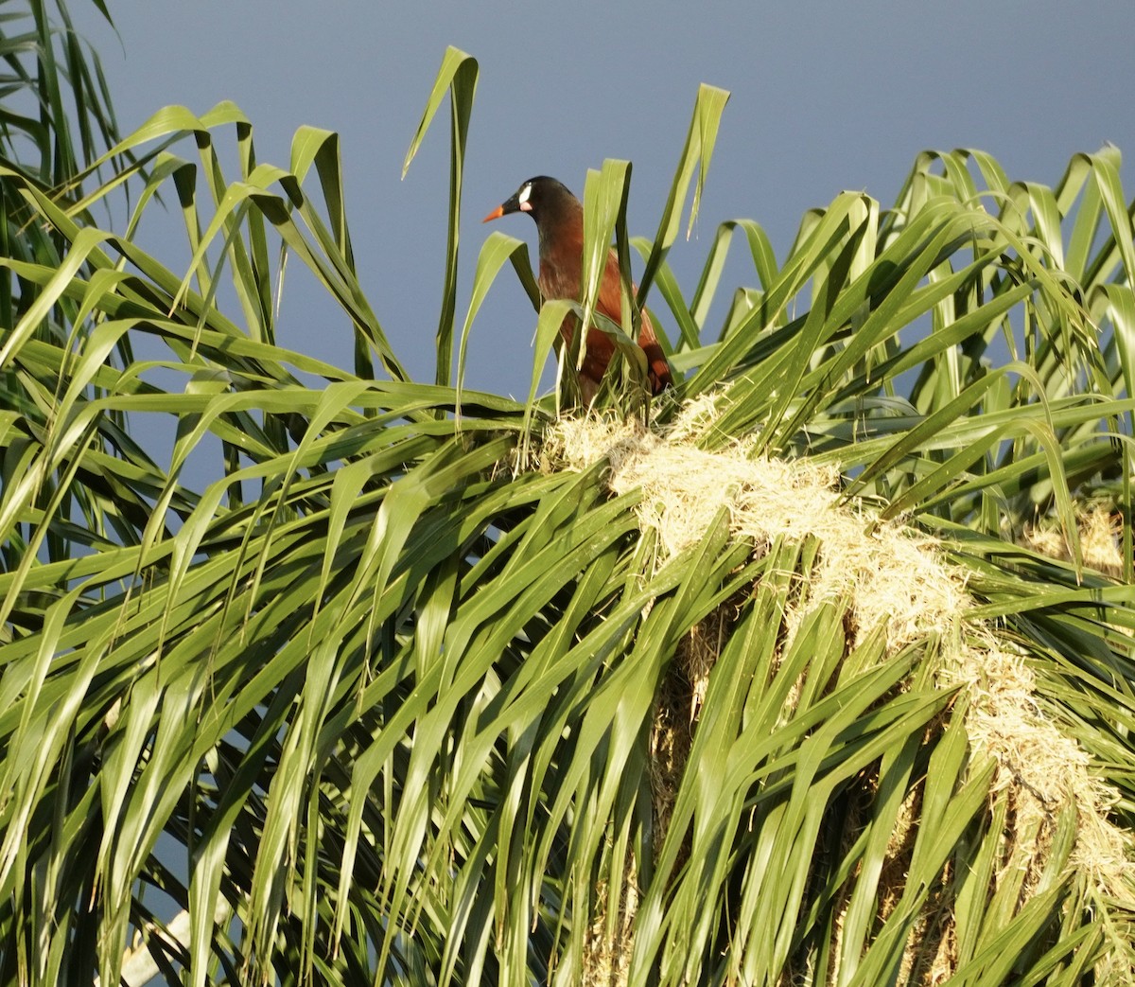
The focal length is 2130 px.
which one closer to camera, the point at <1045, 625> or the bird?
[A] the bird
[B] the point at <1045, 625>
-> [B] the point at <1045, 625>
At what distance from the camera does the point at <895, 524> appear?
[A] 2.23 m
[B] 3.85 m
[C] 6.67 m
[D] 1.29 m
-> [A] 2.23 m
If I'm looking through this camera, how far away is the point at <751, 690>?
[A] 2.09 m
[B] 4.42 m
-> [A] 2.09 m
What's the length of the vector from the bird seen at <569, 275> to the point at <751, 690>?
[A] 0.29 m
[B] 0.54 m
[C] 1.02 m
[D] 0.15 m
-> [C] 1.02 m
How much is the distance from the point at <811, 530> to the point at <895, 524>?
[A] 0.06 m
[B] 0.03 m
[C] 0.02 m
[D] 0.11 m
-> [D] 0.11 m
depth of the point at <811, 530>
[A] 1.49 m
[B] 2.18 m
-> [B] 2.18 m
